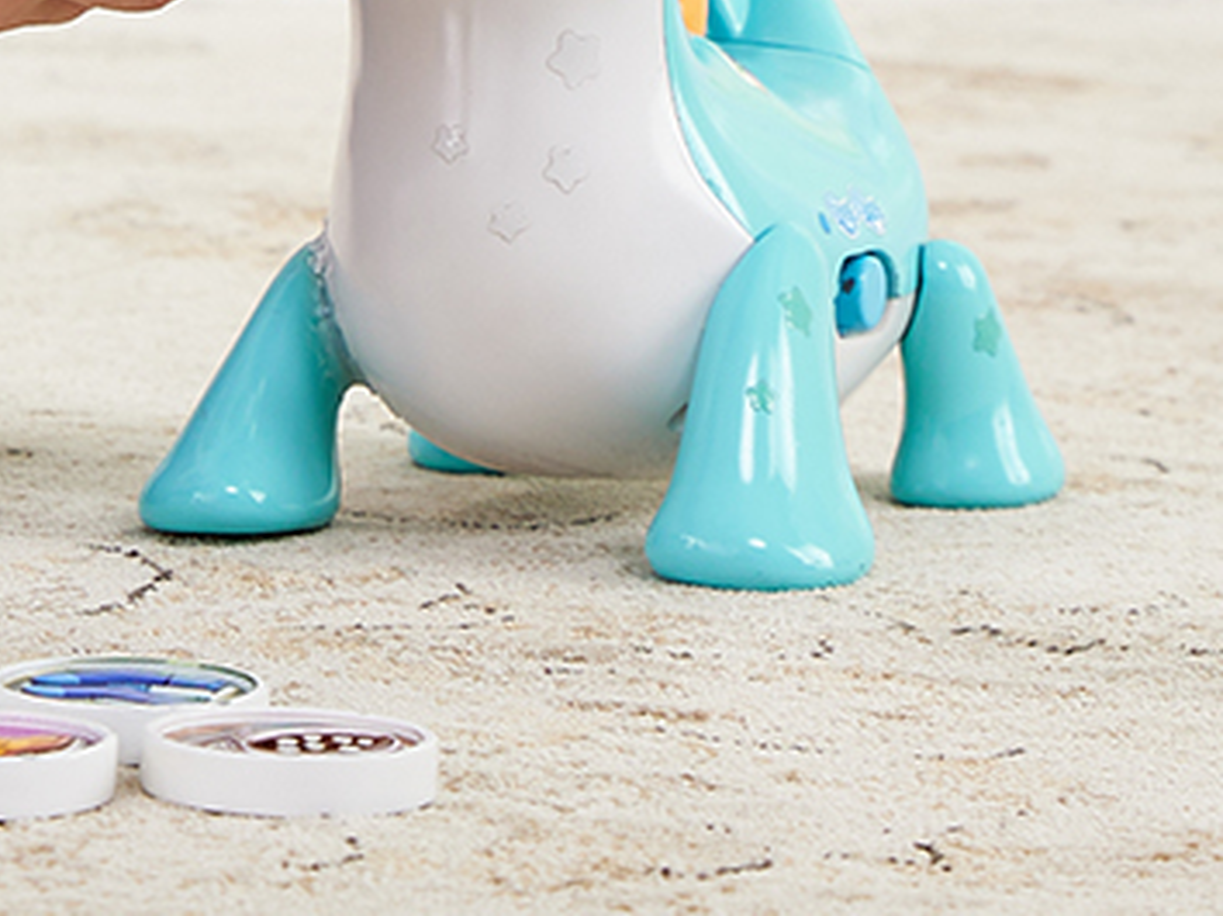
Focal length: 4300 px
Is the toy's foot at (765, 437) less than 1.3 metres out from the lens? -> yes
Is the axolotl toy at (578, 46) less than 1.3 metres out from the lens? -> yes
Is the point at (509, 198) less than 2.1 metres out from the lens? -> yes
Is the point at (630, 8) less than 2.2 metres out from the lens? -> yes
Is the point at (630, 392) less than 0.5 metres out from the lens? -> no
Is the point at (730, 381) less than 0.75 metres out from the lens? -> no
